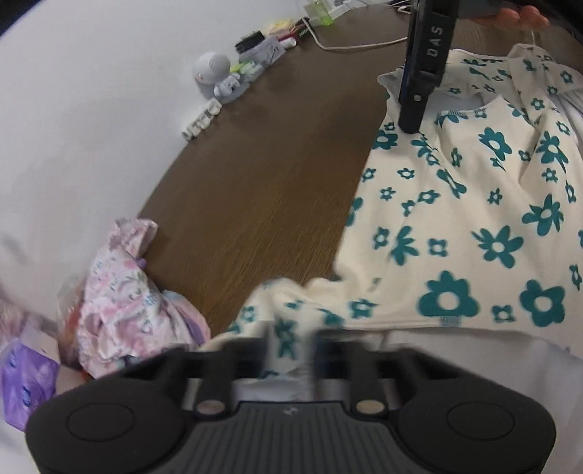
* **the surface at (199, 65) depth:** 44.5 centimeters.
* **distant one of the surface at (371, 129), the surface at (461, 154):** The surface at (371, 129).
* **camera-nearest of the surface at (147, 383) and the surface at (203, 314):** The surface at (147, 383).
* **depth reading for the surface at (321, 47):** 44.5 centimeters.
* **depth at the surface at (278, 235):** 23.2 centimeters.
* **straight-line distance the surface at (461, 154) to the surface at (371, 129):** 10.3 centimeters.
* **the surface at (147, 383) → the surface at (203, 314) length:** 17.6 centimeters.
